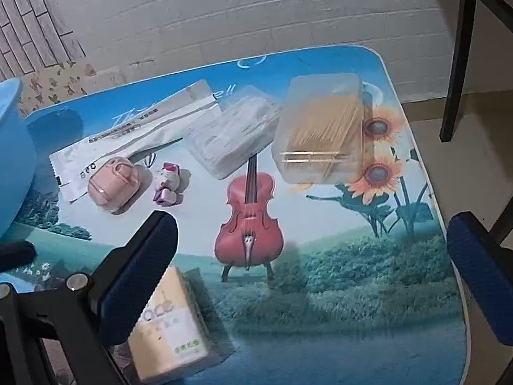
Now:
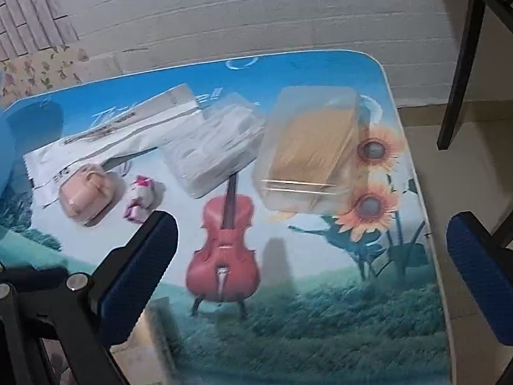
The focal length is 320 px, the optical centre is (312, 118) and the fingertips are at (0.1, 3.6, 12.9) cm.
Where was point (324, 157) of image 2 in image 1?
[334, 133]
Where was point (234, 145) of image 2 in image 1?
[252, 129]
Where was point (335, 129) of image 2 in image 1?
[342, 109]
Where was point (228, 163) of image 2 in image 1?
[248, 146]
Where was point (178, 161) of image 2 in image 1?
[202, 147]
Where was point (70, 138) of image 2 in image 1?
[95, 136]
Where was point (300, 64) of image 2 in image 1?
[306, 58]
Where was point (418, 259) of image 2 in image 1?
[424, 216]
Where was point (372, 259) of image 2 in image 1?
[383, 218]
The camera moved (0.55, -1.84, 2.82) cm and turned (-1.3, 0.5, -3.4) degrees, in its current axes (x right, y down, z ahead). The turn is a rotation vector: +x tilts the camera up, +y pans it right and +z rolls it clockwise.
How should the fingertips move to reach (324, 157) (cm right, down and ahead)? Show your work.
In image 1: (334, 133)
Lens distortion: small
Corrected for the turn = (334, 133) rotated by (1.3, -0.5, 3.4) degrees = (330, 127)
Shift in y = 127 - 157 = -30 px
Pixels from centre = 127 - 118 = 9 px
Depth = (focal length × move down - pixels from centre × move ahead) / shift = (320 × (-1.84) - 9 × 2.82) / (-30) = (-588.8 - 25.38) / (-30) = -614.18 / (-30) = 20.5 cm
Right of the camera = (x - centre x) × depth / focal length = (324 - 312) × 20.5 / 320 = 0.8 cm
Down from the camera = (y - centre y) × depth / focal length = (157 - 118) × 20.5 / 320 = 2.5 cm
Offset = (right, down, depth) - fingertips = (0.8, 2.5, 20.5) - (0.1, 3.6, 12.9) = (0.7, -1.1, 7.6) cm
Between the fingers? no
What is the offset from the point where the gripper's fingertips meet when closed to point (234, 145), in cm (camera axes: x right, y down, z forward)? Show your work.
In image 1: (252, 129)
Lens distortion: small
Corrected for the turn = (252, 129) rotated by (1.3, -0.5, 3.4) degrees = (249, 118)
Shift in y = 118 - 145 = -27 px
Pixels from centre = 118 - 118 = 0 px
Depth = (focal length × move down - pixels from centre × move ahead) / shift = (320 × (-1.84) - 0 × 2.82) / (-27) = (-588.8 - 0) / (-27) = -588.8 / (-27) = 21.8 cm
Right of the camera ≈ -5.5 cm
Down from the camera ≈ 1.9 cm
Offset = (right, down, depth) - fingertips = (-5.5, 1.9, 21.8) - (0.1, 3.6, 12.9) = (-5.6, -1.7, 8.9) cm
Between the fingers? no
